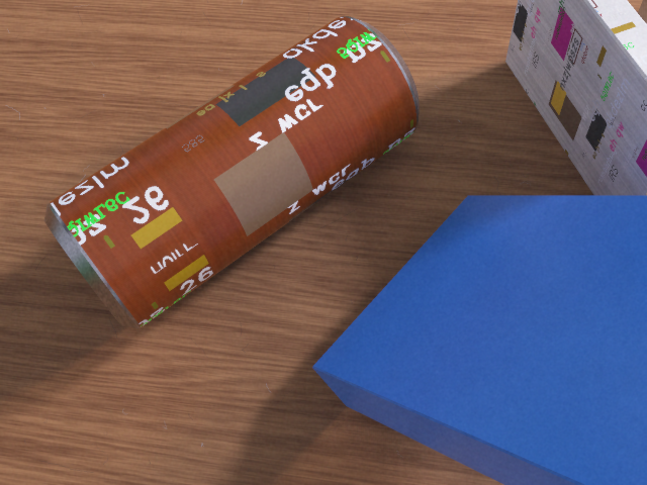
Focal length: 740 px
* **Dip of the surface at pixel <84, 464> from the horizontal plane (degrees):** 0
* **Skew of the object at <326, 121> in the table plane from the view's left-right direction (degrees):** 38
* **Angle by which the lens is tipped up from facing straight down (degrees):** 29
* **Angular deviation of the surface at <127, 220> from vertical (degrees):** 70
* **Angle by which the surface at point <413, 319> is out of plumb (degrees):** 45
